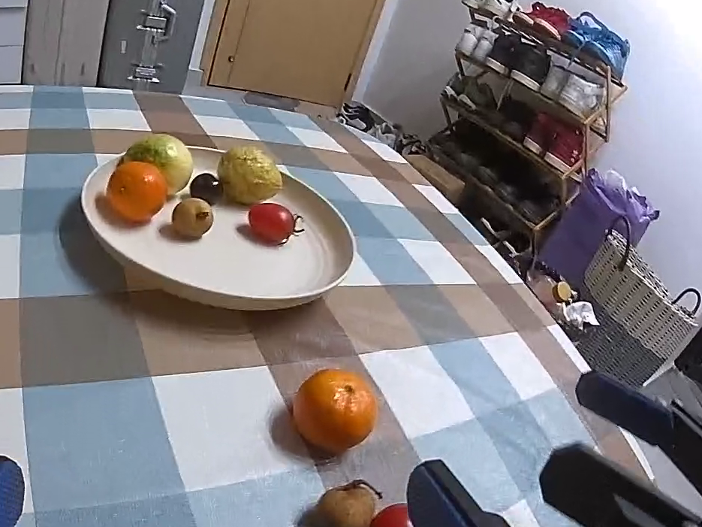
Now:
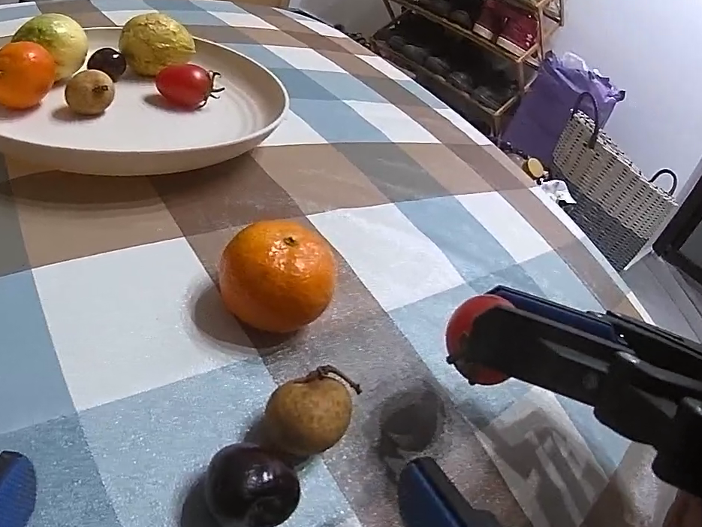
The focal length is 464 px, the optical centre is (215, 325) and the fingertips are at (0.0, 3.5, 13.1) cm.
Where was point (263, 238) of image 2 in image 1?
[330, 384]
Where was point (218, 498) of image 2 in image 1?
out of view
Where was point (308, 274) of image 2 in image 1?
[359, 415]
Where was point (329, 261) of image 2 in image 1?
[373, 401]
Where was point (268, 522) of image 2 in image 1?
out of view
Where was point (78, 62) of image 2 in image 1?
[183, 183]
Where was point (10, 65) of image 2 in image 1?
[131, 185]
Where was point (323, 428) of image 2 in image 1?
[355, 521]
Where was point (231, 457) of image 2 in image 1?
out of view
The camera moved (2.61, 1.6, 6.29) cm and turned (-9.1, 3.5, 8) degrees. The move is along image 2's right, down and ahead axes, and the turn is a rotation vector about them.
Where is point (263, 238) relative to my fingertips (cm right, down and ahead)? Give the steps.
Match in image 1: (330, 384)
Lens distortion: small
Corrected for the turn = (330, 384) rotated by (9.1, -3.5, -8) degrees = (302, 296)
Disparity in y = 296 - 238 = 58 px
Pixels from centre = 296 - 325 = -29 px
Depth = (focal length × move down - pixels from centre × move ahead) / disparity = (464 × 1.6 - (-29) × 6.29) / 58 = (742.4 - (-182.41)) / 58 = 924.81 / 58 = 15.9 cm
Right of the camera = (x - centre x) × depth / focal length = (263 - 215) × 15.9 / 464 = 1.6 cm
Down from the camera = (y - centre y) × depth / focal length = (238 - 325) × 15.9 / 464 = -3.0 cm
Offset = (right, down, depth) - fingertips = (1.6, -3.0, 15.9) - (0.0, 3.5, 13.1) = (1.6, -6.5, 2.8) cm
Is that point where the fingertips would close? no
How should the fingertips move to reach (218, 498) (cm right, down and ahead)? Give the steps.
Match in image 1: out of view, so can't triangulate
Depth ≈ 11.3 cm
Right of the camera ≈ 0.1 cm
Down from the camera ≈ 4.4 cm
Offset = (right, down, depth) - fingertips = (0.1, 4.4, 11.3) - (0.0, 3.5, 13.1) = (0.1, 0.9, -1.8) cm
Is that point where the fingertips would close? yes
